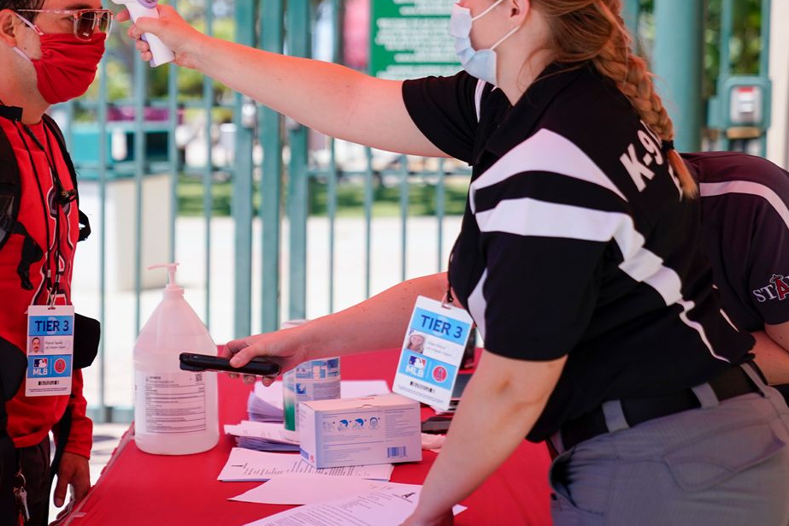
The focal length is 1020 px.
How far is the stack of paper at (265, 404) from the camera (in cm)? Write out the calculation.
Edge pixels: (261, 381), (261, 421)
True size ≈ 9.1 cm
Apparent size = 421 − 381 = 40 px
Distance = focal length × true size ÷ apparent size = 1020 × 9.1 ÷ 40 = 232.1 cm
